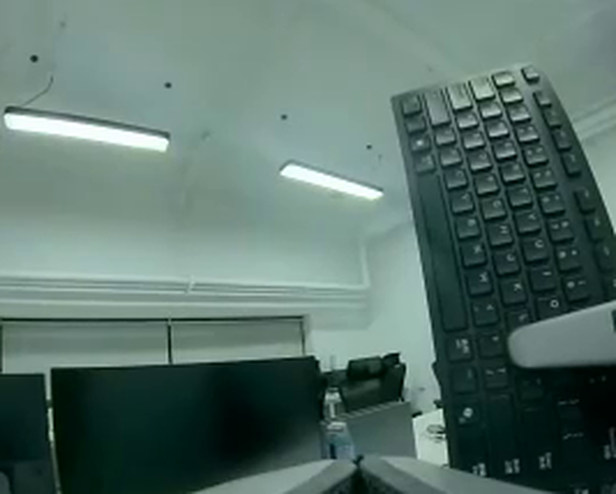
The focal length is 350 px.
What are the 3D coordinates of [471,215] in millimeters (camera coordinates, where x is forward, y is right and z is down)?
(209, 104, -22)

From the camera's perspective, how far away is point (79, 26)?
7.002 feet

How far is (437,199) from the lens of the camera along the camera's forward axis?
224mm

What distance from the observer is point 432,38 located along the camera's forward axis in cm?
248.1

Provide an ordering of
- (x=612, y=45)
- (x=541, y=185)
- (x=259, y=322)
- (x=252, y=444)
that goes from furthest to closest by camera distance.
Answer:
(x=259, y=322)
(x=612, y=45)
(x=252, y=444)
(x=541, y=185)

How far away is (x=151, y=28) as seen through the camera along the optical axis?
229.4 centimetres

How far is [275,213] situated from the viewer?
14.778 feet

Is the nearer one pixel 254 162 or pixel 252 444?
pixel 252 444

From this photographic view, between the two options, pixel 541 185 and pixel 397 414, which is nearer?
pixel 541 185

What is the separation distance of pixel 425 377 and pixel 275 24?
3903 millimetres

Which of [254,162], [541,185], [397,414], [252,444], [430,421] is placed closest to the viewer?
[541,185]

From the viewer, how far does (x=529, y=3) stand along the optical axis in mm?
2081

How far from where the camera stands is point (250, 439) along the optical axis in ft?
2.312

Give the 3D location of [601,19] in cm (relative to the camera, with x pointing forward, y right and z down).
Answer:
(205.5, 231.9, -197.9)

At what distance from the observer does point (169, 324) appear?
381.6 centimetres

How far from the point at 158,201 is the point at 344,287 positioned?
2.502m

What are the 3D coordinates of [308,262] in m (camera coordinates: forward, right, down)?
(4.542, -0.003, 0.193)

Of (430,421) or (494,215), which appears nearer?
(494,215)

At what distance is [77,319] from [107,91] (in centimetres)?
223.9

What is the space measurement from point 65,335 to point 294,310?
2.585 meters

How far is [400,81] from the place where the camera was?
9.731 ft

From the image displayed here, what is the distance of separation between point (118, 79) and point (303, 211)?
2.724 metres

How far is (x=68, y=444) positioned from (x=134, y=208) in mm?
3525
